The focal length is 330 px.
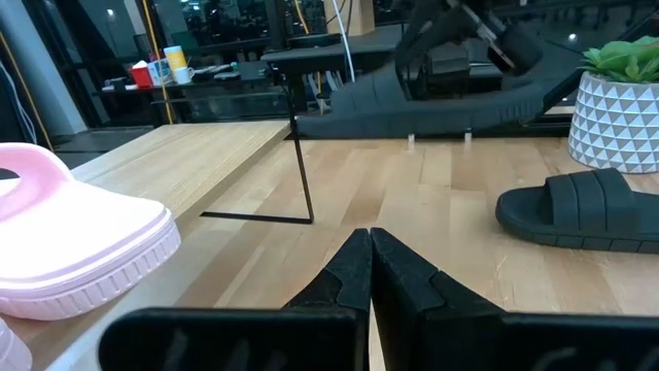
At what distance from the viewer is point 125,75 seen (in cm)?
236.4

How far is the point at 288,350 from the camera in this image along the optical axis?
36 millimetres

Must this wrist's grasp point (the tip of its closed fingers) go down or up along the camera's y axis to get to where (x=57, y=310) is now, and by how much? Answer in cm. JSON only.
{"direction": "down", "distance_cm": 3.4}

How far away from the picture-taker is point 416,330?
0.061m

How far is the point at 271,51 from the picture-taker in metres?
1.259

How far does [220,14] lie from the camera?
10.480 ft

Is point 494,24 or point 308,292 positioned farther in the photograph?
point 494,24

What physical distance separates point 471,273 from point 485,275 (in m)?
0.014

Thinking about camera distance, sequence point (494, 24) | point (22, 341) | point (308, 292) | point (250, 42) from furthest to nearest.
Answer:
point (250, 42) > point (494, 24) > point (22, 341) > point (308, 292)

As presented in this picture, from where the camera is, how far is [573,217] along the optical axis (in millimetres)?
344

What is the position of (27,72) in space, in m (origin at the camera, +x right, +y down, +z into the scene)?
(-3.216, -1.229, 3.482)

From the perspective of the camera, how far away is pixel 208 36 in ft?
10.733

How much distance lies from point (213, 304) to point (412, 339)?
0.344 metres

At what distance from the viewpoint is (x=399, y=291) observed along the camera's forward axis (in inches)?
2.78

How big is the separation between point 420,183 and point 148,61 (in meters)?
2.405

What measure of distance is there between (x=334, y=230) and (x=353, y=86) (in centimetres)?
20.0

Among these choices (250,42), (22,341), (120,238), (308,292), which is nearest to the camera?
(308,292)

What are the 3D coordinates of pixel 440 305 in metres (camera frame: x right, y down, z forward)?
(0.020, 0.021, 0.061)

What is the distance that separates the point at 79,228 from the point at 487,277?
0.345 metres

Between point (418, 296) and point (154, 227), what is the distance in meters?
0.156

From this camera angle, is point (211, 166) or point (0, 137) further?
point (0, 137)

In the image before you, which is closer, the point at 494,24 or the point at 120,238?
the point at 120,238

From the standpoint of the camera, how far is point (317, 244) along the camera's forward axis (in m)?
0.429

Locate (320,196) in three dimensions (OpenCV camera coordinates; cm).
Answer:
(-1.9, 1.1, 54.4)

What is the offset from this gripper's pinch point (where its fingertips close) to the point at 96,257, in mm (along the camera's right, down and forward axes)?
(-118, 12, 42)

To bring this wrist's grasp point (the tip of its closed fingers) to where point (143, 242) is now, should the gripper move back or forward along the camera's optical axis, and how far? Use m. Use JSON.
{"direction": "forward", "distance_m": 0.056}

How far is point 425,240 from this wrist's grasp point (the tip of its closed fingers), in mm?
320
